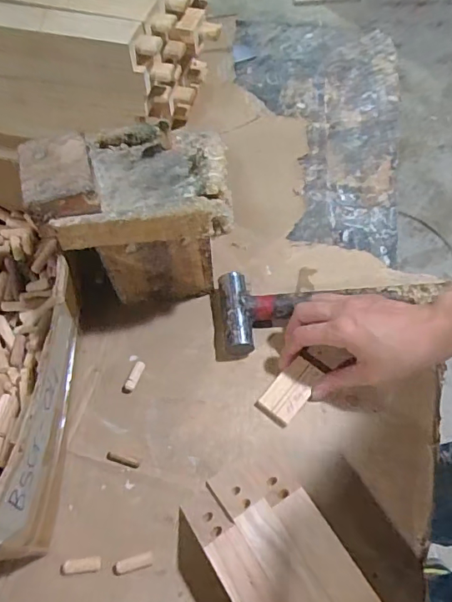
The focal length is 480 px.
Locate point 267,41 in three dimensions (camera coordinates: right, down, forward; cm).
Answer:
(6.6, -41.7, 76.9)

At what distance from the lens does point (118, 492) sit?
43.2cm

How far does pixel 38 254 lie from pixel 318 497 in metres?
0.36

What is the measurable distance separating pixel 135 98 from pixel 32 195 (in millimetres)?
265

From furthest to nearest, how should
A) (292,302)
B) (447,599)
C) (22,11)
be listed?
(447,599)
(22,11)
(292,302)

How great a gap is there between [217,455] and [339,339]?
0.512ft

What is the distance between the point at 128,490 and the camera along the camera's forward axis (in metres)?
0.43

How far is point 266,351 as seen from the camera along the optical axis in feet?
1.63

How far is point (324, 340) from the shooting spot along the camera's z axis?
1.419ft

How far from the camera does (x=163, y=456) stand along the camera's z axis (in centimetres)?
44.5

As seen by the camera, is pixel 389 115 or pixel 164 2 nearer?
pixel 164 2

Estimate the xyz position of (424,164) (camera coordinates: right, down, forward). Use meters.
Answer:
(0.732, -0.502, 1.762)

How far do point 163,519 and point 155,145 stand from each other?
338 millimetres

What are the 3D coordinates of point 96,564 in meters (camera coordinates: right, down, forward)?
(-0.109, 0.221, 0.403)

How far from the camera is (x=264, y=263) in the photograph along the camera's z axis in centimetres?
54.9

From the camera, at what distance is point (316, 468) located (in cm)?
44.3

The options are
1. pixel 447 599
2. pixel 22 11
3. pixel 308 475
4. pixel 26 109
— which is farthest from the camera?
pixel 447 599

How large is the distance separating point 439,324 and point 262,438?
190 millimetres

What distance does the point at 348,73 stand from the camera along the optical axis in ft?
2.35

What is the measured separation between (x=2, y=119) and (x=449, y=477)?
2.543ft

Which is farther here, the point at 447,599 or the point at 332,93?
the point at 447,599

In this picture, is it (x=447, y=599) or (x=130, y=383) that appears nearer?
(x=130, y=383)

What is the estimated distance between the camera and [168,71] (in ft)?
1.84
